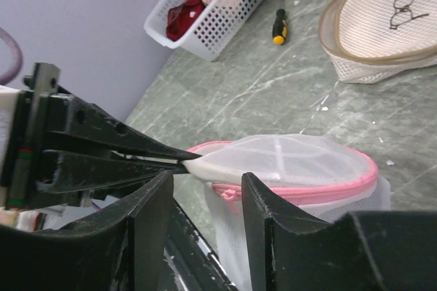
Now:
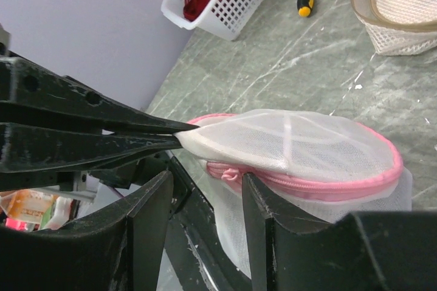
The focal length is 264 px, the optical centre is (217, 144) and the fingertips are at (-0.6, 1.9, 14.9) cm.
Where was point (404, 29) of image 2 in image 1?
[361, 61]
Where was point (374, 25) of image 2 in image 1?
[338, 56]
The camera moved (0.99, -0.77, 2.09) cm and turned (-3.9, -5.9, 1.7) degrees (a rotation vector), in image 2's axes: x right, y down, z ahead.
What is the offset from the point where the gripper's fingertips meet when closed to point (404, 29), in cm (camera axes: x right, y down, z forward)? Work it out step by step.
Match in image 1: (361, 61)
Lens distortion: small
Without the rotation = (361, 61) rotated by (3.9, 5.9, -1.7) degrees = (400, 29)
Parallax in x = 400 − 404 = -4 px, too small to triangulate
Depth ≈ 26.6 cm
Right of the camera ≈ 19.1 cm
Down from the camera ≈ -11.8 cm
From the fingertips = (right, down, depth) − fingertips = (19.1, -11.8, 26.6) − (-0.6, 1.9, 14.9) = (19.7, -13.7, 11.7) cm
Between the fingers? no
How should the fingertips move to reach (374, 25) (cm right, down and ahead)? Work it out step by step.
Match in image 1: (338, 56)
Lens distortion: small
Without the rotation = (338, 56) rotated by (3.9, 5.9, -1.7) degrees = (373, 26)
Parallax in x = 373 − 374 = -1 px, too small to triangulate
Depth ≈ 28.6 cm
Right of the camera ≈ 17.2 cm
Down from the camera ≈ -13.1 cm
From the fingertips = (right, down, depth) − fingertips = (17.2, -13.1, 28.6) − (-0.6, 1.9, 14.9) = (17.8, -15.0, 13.7) cm
Between the fingers? no
